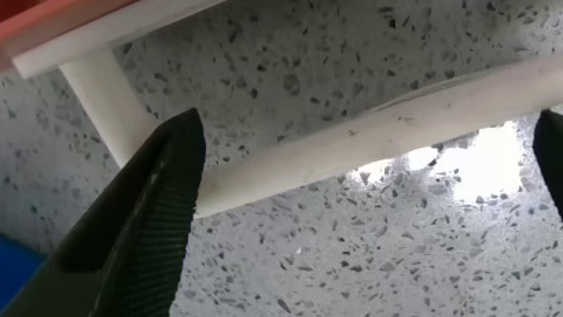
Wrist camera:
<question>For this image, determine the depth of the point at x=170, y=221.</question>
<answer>0.096 meters</answer>
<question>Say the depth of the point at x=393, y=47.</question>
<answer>0.135 meters</answer>
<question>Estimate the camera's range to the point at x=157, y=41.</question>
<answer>0.149 meters</answer>
